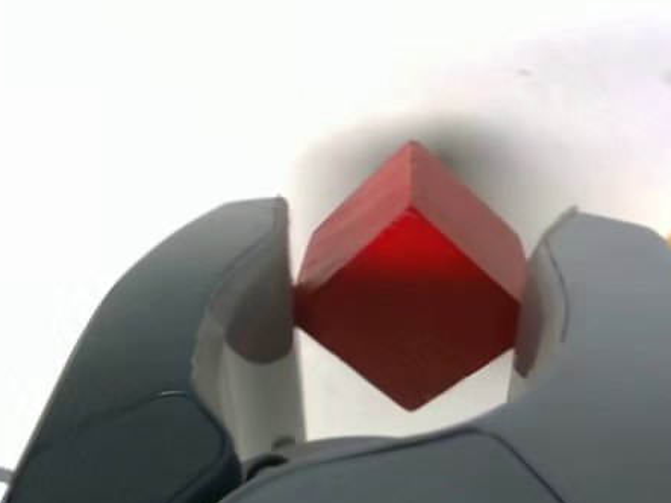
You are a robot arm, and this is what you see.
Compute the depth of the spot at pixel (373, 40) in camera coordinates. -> 10.2 inches
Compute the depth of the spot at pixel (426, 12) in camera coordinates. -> 10.0 inches
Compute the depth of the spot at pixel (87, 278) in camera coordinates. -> 12.4 inches
